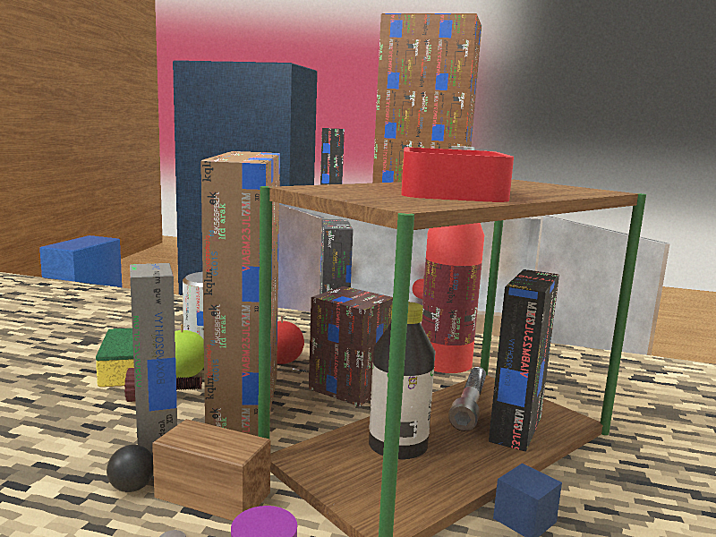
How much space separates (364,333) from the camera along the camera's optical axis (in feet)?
2.255

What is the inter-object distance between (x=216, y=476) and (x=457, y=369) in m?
0.413

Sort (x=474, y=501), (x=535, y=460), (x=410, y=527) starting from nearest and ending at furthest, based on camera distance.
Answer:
(x=410, y=527)
(x=474, y=501)
(x=535, y=460)

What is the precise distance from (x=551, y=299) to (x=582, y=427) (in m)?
0.158

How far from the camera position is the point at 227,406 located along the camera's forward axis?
586mm

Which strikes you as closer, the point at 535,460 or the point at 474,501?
the point at 474,501

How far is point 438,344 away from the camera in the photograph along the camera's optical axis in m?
0.810

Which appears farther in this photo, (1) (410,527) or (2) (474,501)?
(2) (474,501)

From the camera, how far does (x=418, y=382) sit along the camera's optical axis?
1.843 ft

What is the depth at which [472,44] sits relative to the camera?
7.008 ft

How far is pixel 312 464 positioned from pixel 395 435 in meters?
0.169

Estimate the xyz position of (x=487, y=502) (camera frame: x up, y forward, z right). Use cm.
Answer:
(-20.8, 53.4, 11.5)

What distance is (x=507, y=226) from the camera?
1.924 metres

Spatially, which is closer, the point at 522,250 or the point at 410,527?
the point at 410,527

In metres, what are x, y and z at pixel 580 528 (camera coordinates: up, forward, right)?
(-0.219, 0.506, 0.188)

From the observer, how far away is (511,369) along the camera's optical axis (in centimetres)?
59.1

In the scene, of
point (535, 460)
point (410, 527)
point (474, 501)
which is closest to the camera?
point (410, 527)

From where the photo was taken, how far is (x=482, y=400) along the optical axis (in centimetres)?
71.2

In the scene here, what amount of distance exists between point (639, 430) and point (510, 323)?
23.5cm

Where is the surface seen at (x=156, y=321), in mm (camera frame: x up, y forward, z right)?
(-47, 529, -178)

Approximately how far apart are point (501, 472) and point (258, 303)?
0.278m

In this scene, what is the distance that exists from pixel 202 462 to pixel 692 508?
0.435 m

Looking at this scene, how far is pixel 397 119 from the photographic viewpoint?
226.1 cm
